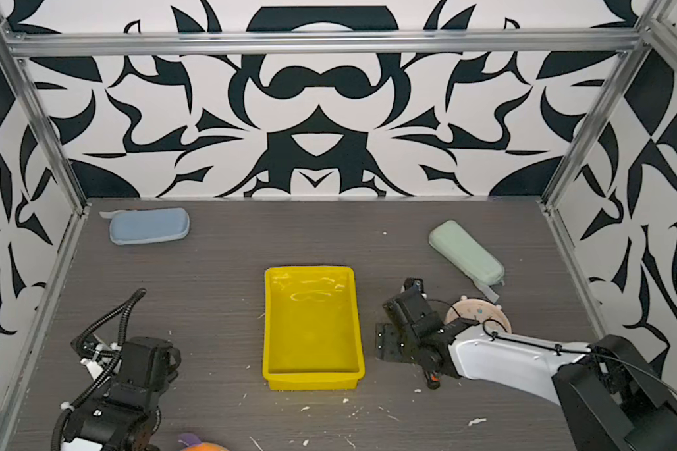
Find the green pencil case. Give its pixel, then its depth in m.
(478, 265), 1.085 m
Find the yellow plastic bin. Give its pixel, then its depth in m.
(312, 338), 1.004 m
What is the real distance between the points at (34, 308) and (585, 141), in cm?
127.7
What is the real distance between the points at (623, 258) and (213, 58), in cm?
92.1
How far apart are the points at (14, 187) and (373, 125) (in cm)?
76.9
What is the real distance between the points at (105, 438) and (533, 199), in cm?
113.3
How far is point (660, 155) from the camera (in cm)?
91.5
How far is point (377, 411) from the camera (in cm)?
89.9
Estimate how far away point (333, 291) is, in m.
1.053
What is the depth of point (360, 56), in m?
1.004
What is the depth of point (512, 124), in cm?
112.3
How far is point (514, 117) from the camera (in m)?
1.111
